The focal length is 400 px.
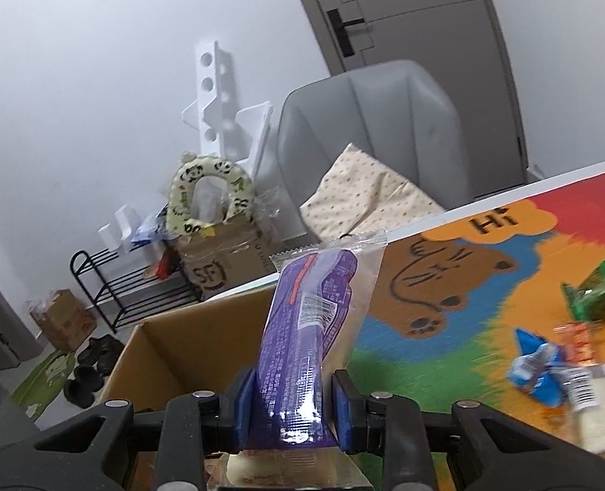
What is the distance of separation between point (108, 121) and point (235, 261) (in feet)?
3.238

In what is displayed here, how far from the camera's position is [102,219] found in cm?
204.7

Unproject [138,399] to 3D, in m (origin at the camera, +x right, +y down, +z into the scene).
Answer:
(-0.128, 0.118, 0.278)

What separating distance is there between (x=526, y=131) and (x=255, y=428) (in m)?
2.117

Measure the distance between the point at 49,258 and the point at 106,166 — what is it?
0.774 metres

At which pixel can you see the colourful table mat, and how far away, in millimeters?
[472,270], 390 millimeters

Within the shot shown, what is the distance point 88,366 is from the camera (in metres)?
1.779

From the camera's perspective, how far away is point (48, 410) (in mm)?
1702

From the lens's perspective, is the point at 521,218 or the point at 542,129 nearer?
the point at 521,218

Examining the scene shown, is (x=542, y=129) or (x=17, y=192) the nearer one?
(x=542, y=129)

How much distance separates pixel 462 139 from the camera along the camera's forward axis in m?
0.886

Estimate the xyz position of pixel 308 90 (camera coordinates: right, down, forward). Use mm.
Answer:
(18, -421, 1038)

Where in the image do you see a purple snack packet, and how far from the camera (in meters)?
(312, 323), 0.138 meters

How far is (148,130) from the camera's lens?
1.836 meters

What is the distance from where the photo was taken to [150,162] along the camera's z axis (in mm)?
1909

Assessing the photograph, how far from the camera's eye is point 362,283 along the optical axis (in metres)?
0.155

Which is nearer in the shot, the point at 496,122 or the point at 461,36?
the point at 461,36

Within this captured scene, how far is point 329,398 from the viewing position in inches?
4.70

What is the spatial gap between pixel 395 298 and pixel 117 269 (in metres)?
2.128
